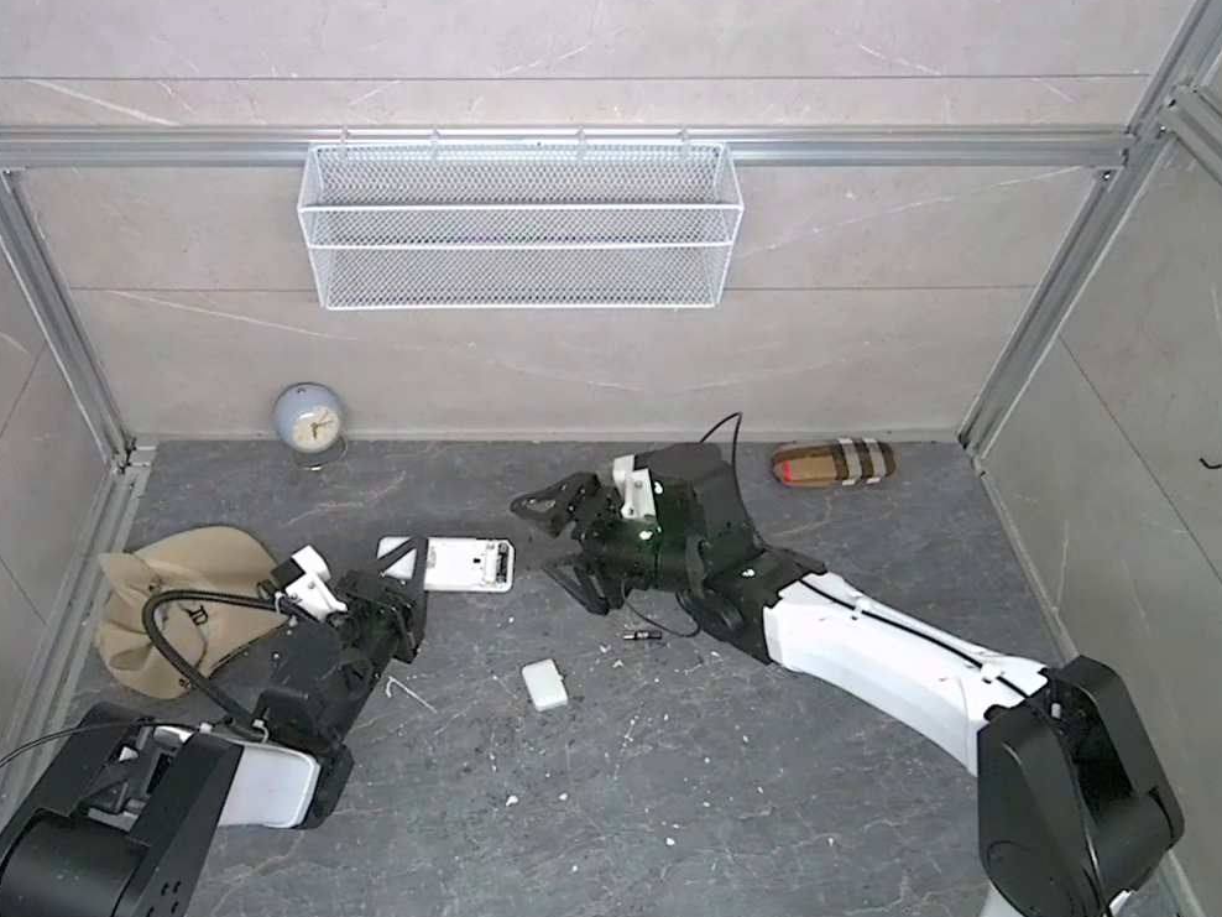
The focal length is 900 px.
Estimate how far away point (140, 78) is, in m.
0.89
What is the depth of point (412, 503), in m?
1.17
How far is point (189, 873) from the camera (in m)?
0.50
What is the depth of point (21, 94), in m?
0.90
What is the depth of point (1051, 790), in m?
0.47
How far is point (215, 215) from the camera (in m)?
1.01
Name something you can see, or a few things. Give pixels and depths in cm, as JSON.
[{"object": "white battery cover", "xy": [546, 683], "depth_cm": 99.0}, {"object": "small round grey clock", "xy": [308, 415], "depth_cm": 115.9}, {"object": "white wire mesh basket", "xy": [380, 240], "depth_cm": 95.3}, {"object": "plaid striped slipper", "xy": [851, 462], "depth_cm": 116.2}]
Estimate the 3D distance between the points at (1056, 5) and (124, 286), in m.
1.02
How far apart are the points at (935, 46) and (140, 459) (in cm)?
106.1
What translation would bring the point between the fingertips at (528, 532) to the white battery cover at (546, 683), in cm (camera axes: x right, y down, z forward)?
2.2, 16.8, 12.8
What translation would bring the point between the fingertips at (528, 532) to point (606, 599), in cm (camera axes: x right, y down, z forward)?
6.9, 5.9, -5.1
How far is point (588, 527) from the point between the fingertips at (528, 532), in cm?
11.1
